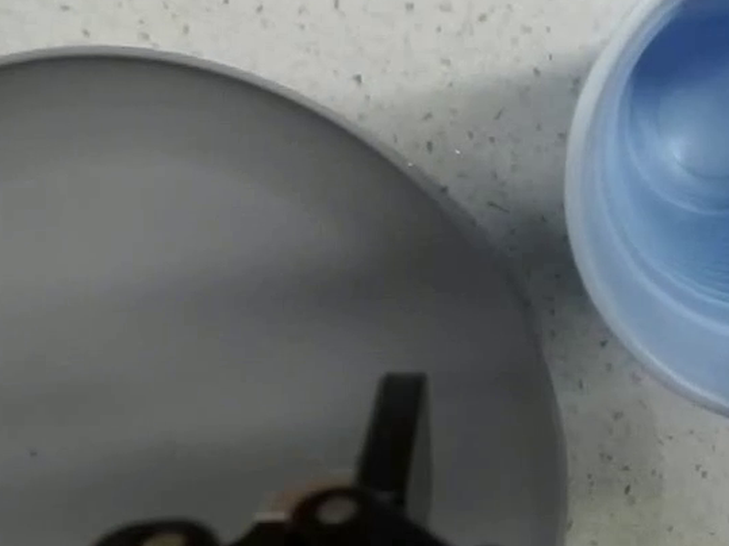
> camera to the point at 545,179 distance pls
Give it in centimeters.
Around 29.1 cm.
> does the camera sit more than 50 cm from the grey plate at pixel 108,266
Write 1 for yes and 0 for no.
0
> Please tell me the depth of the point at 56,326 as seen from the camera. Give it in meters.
Around 0.330 m.
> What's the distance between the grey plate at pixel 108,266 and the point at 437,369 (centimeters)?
Around 10.6 cm.
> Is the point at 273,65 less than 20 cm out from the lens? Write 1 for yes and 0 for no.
0
